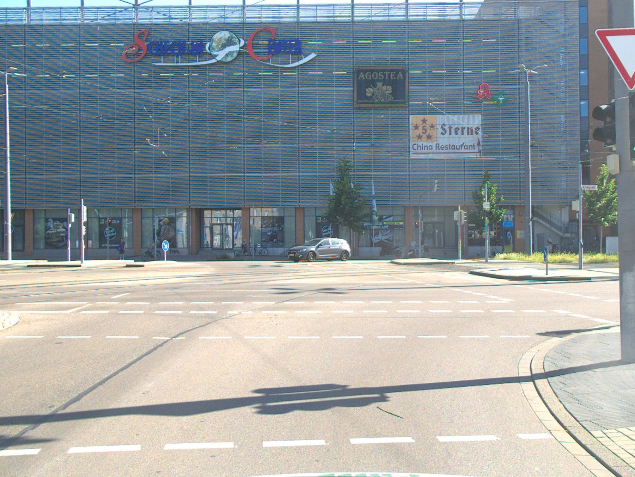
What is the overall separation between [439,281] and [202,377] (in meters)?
15.0

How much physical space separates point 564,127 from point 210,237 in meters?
36.9

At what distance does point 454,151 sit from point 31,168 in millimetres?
41496

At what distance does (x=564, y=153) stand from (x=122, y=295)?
179 feet

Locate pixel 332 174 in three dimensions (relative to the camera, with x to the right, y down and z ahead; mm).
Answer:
(1482, -5925, 62426)

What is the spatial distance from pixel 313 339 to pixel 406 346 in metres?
1.43

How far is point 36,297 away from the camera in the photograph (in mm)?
16108

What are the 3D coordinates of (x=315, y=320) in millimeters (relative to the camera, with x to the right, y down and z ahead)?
(-42, 1448, 11873)

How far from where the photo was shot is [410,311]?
43.1ft

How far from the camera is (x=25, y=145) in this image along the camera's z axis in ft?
209

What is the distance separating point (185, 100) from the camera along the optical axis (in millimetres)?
62989

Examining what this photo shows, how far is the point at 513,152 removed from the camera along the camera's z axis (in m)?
61.9

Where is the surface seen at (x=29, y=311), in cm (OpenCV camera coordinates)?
(-574, 138, 1296)

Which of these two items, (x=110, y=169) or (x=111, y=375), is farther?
(x=110, y=169)

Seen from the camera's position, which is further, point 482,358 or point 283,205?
point 283,205

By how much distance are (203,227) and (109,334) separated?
56.3 m

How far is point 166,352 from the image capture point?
853 centimetres

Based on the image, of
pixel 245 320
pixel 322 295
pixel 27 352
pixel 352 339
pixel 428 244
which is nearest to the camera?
pixel 27 352

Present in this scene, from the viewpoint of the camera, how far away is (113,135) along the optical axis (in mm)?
63400

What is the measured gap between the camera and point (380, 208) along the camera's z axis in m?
62.9

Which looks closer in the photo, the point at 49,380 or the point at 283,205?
the point at 49,380

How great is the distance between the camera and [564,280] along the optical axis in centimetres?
2190

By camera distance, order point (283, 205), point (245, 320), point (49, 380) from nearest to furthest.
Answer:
point (49, 380), point (245, 320), point (283, 205)
